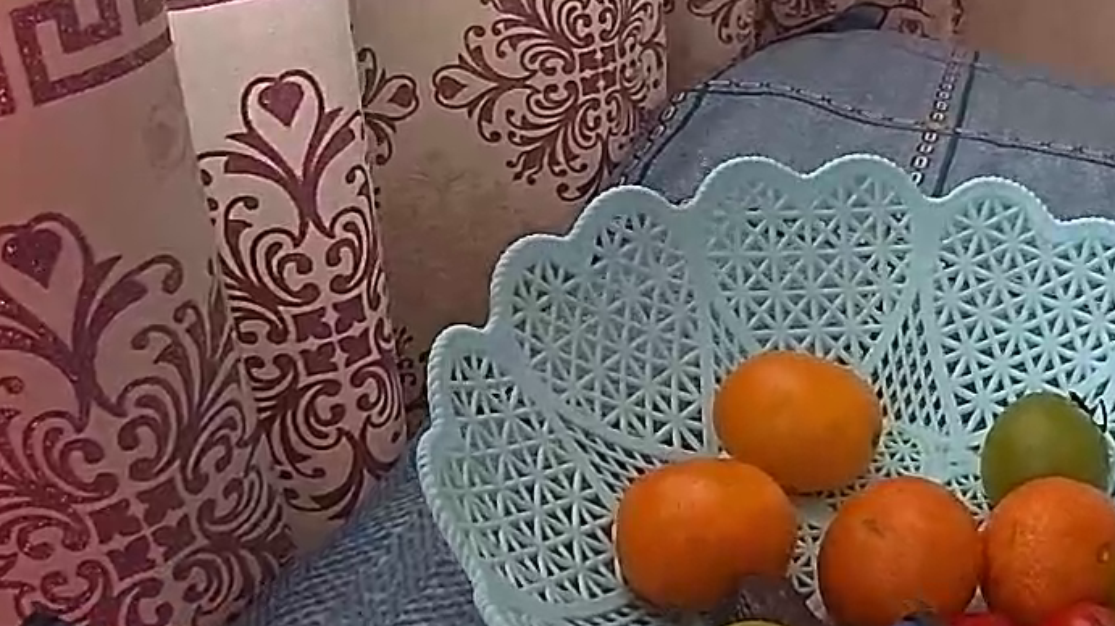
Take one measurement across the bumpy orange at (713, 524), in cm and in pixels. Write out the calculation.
True size ≈ 4.1 cm
Opposite edges: (619, 567), (785, 492)
Size in pixels = √((785 − 619)² + (567 − 492)²) = 182 px
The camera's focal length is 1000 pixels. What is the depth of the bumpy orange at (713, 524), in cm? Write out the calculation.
Depth = focal length × true size ÷ size in pixels = 1000 × 4.1 ÷ 182 = 22.5 cm
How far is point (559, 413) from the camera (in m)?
0.25
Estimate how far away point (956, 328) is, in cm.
27.3
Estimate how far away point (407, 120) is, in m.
0.43
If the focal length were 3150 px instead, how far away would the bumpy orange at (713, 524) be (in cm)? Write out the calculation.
Depth = focal length × true size ÷ size in pixels = 3150 × 4.1 ÷ 182 = 71.0 cm
